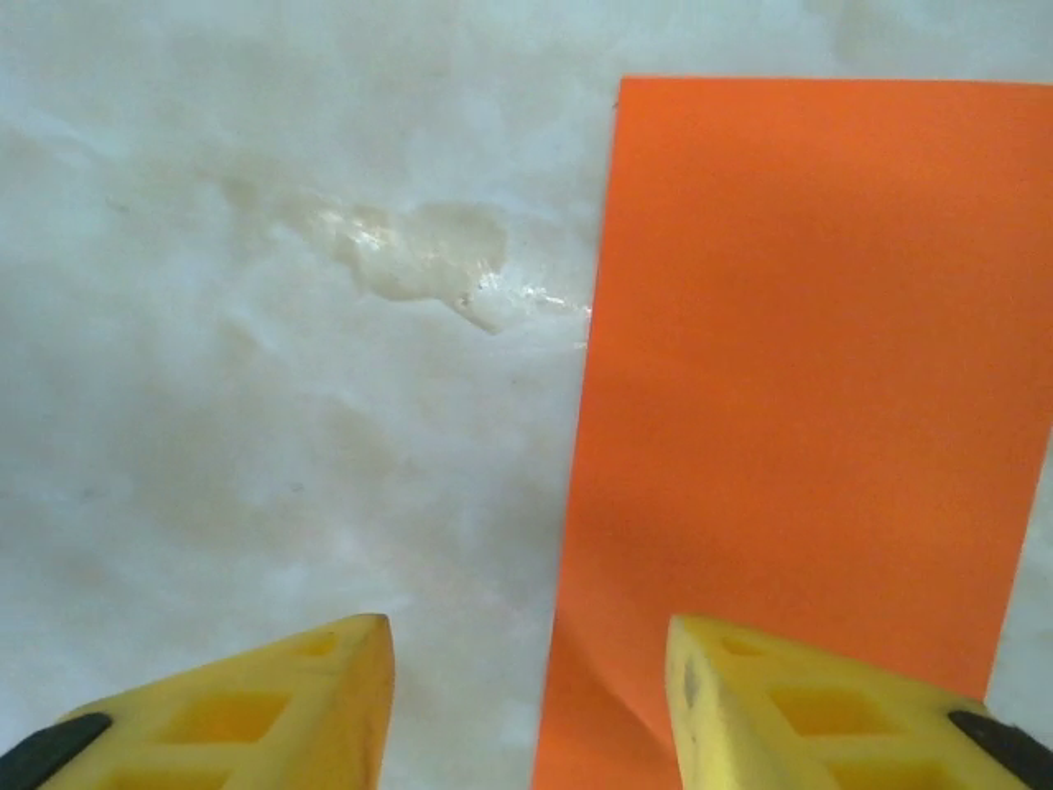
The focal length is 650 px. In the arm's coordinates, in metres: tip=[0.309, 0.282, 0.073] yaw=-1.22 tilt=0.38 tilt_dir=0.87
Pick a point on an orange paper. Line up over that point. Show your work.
Orange paper: pixel (816, 402)
Spot straight below the gripper: (582, 513)
Error right in the picture ≈ 0.053 m
Error up in the picture ≈ 0.029 m
Picture right, in the arm's axes = (cos(yaw), sin(yaw)) = (cos(-1.22), sin(-1.22)) = (0.344, -0.939)
Picture up, in the arm's axes = (-sin(yaw), cos(yaw)) = (0.939, 0.344)
Move = error right × picture right + error up × picture up = 0.053 × (0.344, -0.939) + 0.029 × (0.939, 0.344) = (0.045, -0.040) m
Goal = tip + move = (0.309, 0.282) + (0.045, -0.040) = (0.354, 0.242) m
Distance to move = √(0.045² + (-0.040)²) = 0.060 m
Lined up before the move (within 0.02 m)? 0.060 ≥ 0.02, so no
